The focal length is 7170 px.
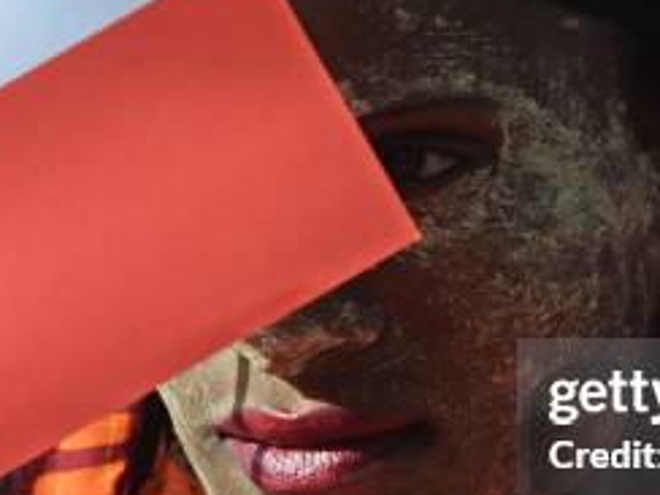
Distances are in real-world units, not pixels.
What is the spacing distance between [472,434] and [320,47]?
0.25 metres

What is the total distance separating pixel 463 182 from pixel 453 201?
2 centimetres

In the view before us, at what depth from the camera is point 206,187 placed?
392cm

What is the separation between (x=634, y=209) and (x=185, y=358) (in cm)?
51

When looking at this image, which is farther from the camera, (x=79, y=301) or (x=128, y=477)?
(x=128, y=477)

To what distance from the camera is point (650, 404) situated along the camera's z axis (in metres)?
4.46

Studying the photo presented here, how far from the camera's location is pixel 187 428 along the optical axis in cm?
437

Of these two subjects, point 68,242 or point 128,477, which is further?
point 128,477

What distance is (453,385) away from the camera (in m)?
4.23

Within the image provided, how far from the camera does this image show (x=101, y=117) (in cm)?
392

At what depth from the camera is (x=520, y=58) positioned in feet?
14.0

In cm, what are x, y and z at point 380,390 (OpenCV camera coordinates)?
(3, 8, 420)

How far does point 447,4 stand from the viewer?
14.0 ft

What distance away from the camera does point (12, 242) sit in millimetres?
3944

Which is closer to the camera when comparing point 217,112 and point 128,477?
point 217,112

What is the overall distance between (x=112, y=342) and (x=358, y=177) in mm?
166

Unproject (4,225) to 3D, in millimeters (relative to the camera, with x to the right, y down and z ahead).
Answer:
(-179, -12, 3948)

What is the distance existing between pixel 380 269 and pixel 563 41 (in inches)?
8.4

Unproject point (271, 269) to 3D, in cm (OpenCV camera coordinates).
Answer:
(-3, 1, 390)

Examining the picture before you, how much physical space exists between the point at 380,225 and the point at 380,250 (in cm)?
1

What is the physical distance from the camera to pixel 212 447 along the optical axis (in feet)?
14.2
